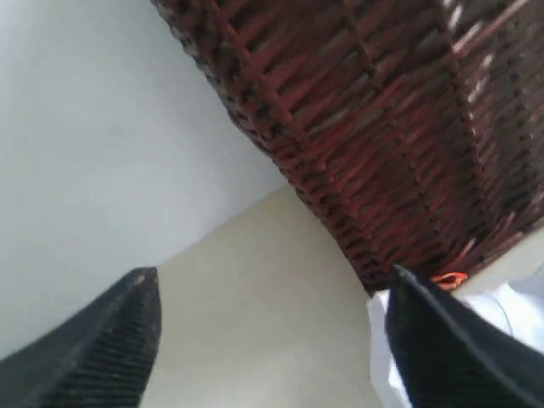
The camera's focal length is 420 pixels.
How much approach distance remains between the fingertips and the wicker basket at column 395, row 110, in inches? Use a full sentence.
The forward distance from the fingertips along the tool axis to the wicker basket at column 395, row 110 is 5.8 in.
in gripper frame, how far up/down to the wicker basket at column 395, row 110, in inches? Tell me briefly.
You'd move 1.0 in up.
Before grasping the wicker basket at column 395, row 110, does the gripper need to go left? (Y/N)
N
